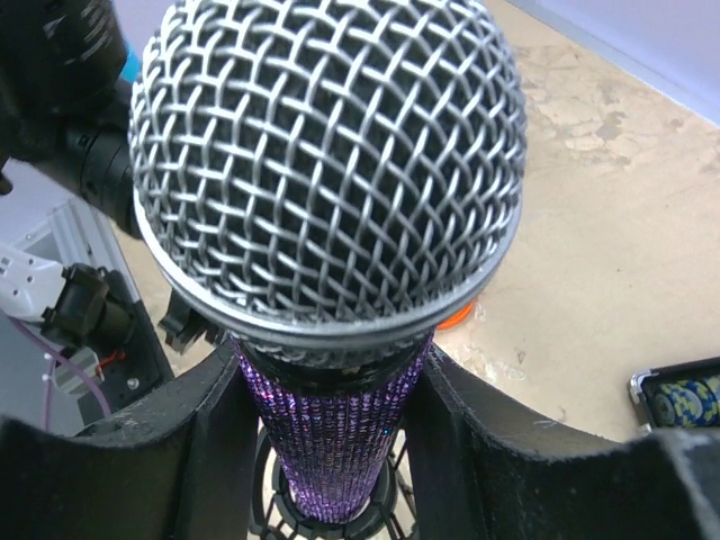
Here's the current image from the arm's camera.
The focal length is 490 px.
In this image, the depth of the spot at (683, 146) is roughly 59 centimetres.
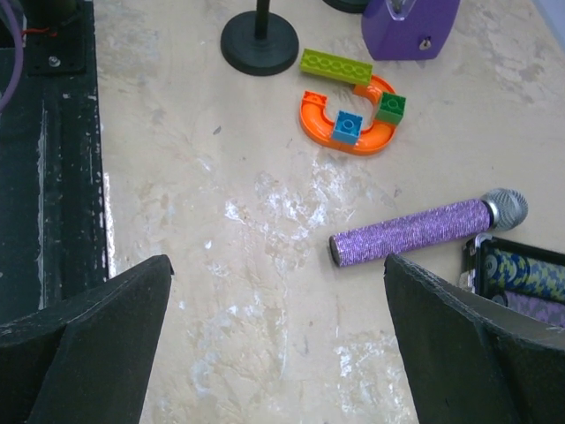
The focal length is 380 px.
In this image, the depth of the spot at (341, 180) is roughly 48 centimetres.
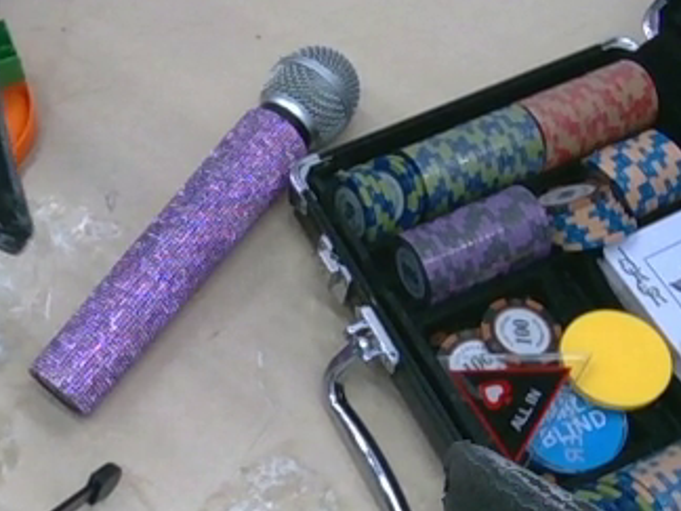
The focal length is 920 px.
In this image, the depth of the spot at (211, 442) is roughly 43 centimetres.
